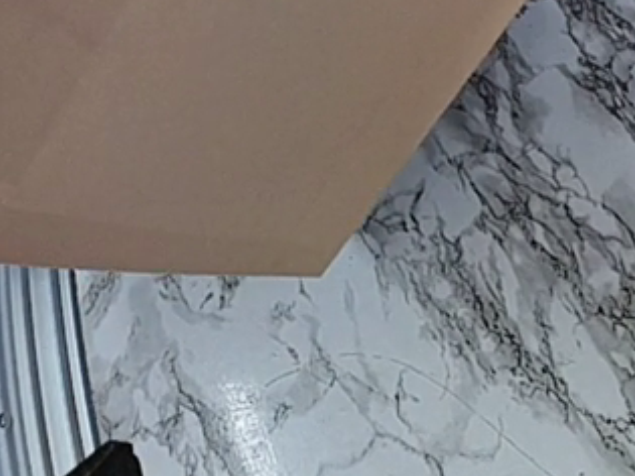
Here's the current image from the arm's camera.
(1) How far does the camera sit from the surface at (107, 333)? Tell me briefly.
Solution: Depth: 457mm.
(2) How far does the camera sit from the surface at (605, 198)? Tell me briefly.
Solution: Depth: 375mm.
(3) How far does the camera sit from the surface at (232, 460)? Tell me briefly.
Solution: Depth: 398mm.
